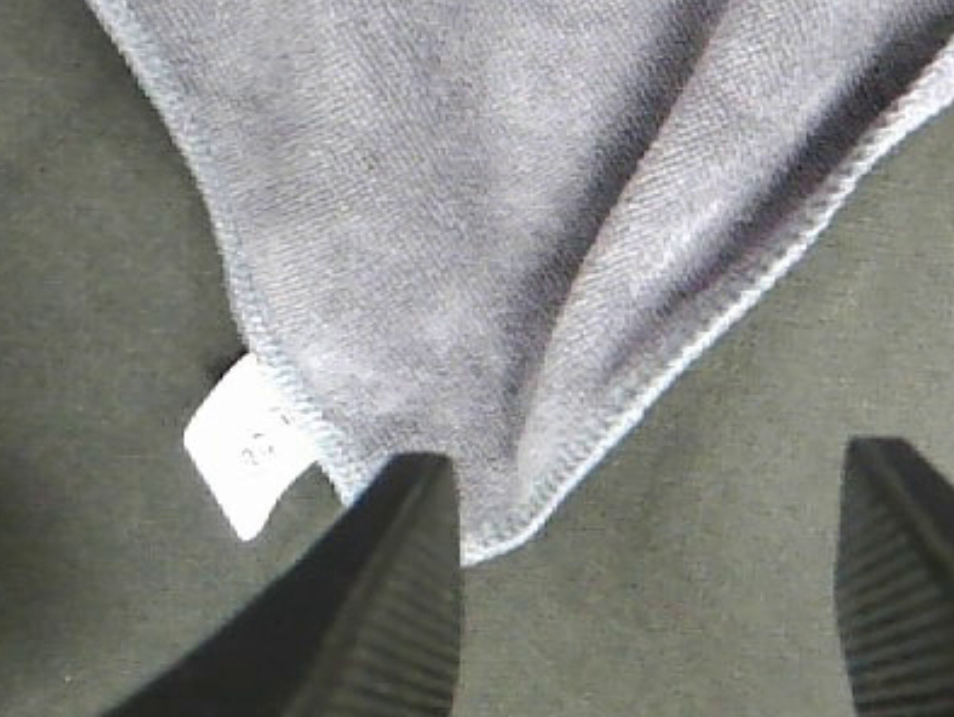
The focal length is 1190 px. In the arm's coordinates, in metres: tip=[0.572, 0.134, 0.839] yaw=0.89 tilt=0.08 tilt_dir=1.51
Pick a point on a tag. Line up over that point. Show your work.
Tag: at (245, 449)
Spot straight below the gripper: (594, 212)
Error right in the image ~ -0.064 m
Error up in the image ~ -0.042 m
Image right, in the arm's axes = (cos(yaw), sin(yaw)) = (cos(0.89), sin(0.89)) = (0.629, 0.777)
Image up, in the arm's axes = (-sin(yaw), cos(yaw)) = (-0.777, 0.629)
Move = error right * image right + error up * image up = -0.064 * (0.629, 0.777) + (-0.042) * (-0.777, 0.629) = (-0.008, -0.076) m
Target = tip + move = (0.572, 0.134) + (-0.008, -0.076) = (0.564, 0.058) m
Distance to move = sqrt((-0.008)**2 + (-0.076)**2) = 0.076 m
Lined up before the move (within 0.02 m)? 0.076 >= 0.02, so no
